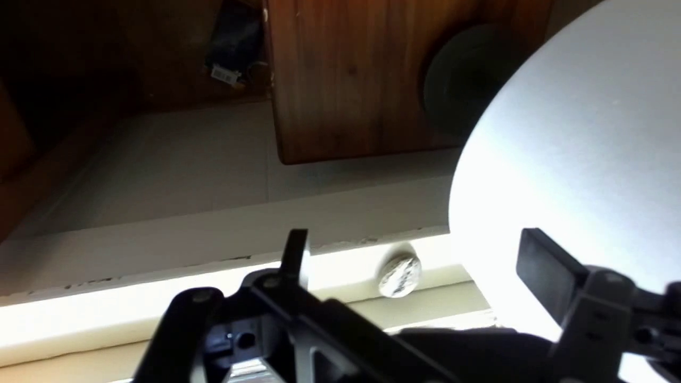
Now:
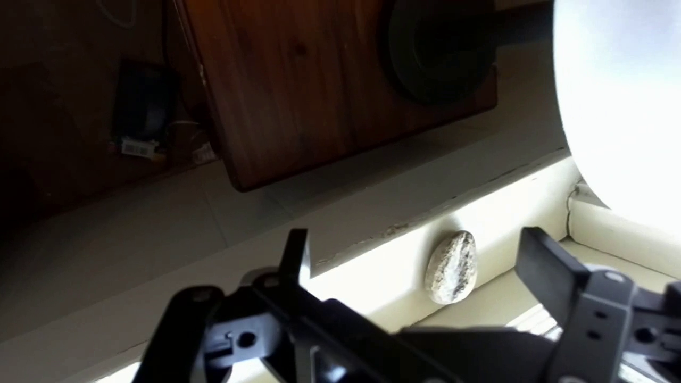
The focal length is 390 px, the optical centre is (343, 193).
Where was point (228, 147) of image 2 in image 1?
[281, 132]
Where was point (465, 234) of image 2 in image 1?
[411, 259]
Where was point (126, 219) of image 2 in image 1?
[204, 141]
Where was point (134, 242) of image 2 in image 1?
[206, 168]
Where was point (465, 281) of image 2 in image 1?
[403, 287]
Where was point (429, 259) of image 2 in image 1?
[383, 267]
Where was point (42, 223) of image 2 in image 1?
[144, 119]
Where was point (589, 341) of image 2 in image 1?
on the gripper
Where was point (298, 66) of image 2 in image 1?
[348, 82]
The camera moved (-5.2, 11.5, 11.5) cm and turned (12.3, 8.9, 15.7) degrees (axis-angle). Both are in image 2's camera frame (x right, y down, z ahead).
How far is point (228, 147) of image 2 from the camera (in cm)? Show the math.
Match in image 1: (281, 132)
Lens distortion: small
Corrected for the turn = (281, 132) rotated by (-12.3, -8.9, -15.7) degrees = (215, 243)
Disparity in y = 243 − 147 = 96 px
Pixels from centre = 243 − 193 = 50 px
Depth = (focal length × move down − pixels from centre × move ahead) ÷ disparity = (390 × 11.5 − 50 × 11.5) ÷ 96 = (4485 − 575) ÷ 96 = 3910 ÷ 96 = 40.7 cm
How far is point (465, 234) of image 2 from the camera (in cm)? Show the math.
Match in image 1: (411, 259)
Lens distortion: small
Corrected for the turn = (411, 259) rotated by (-12.3, -8.9, -15.7) degrees = (380, 333)
Disparity in y = 333 − 234 = 99 px
Pixels from centre = 333 − 193 = 140 px
Depth = (focal length × move down − pixels from centre × move ahead) ÷ disparity = (390 × 11.5 − 140 × 11.5) ÷ 99 = (4485 − 1610) ÷ 99 = 2875 ÷ 99 = 29.0 cm
